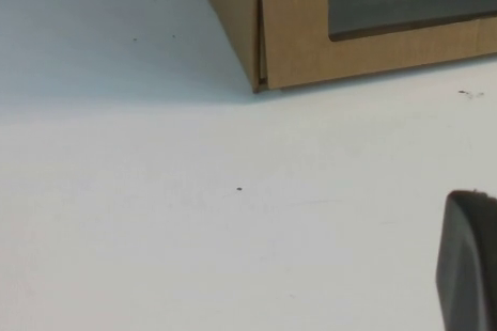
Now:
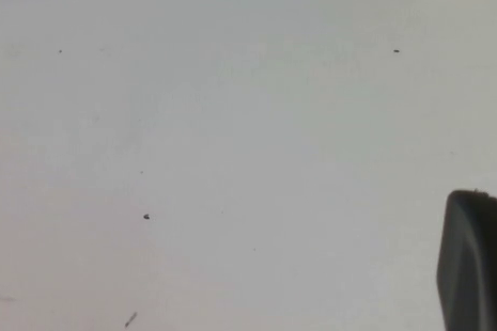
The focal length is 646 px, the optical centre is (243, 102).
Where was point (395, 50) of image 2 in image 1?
[238, 189]
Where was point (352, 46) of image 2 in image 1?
[196, 186]
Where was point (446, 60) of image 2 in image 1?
[284, 196]
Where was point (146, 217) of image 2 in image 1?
out of view
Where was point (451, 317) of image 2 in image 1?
on the gripper
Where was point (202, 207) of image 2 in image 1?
out of view
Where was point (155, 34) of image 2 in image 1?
out of view
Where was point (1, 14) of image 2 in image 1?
out of view
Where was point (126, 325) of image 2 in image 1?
out of view
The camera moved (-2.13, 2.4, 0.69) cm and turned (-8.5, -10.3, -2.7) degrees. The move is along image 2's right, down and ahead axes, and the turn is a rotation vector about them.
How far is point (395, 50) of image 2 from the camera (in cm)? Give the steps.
Same point in image 1: (238, 189)
Lens distortion: small
Corrected for the turn = (238, 189) rotated by (8.5, 10.3, 2.7) degrees = (353, 95)
Disparity in y = 95 − 50 = 45 px
Pixels from centre = 95 − 102 = -7 px
Depth = (focal length × move down − pixels from centre × move ahead) ÷ disparity = (646 × 2.4 − (-7) × 0.69) ÷ 45 = (1550.4 − (-4.83)) ÷ 45 = 1555.23 ÷ 45 = 34.6 cm
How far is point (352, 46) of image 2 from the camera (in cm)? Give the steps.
Same point in image 1: (196, 186)
Lens distortion: small
Corrected for the turn = (196, 186) rotated by (8.5, 10.3, 2.7) degrees = (311, 90)
Disparity in y = 90 − 46 = 44 px
Pixels from centre = 90 − 102 = -12 px
Depth = (focal length × move down − pixels from centre × move ahead) ÷ disparity = (646 × 2.4 − (-12) × 0.69) ÷ 44 = (1550.4 − (-8.28)) ÷ 44 = 1558.68 ÷ 44 = 35.4 cm
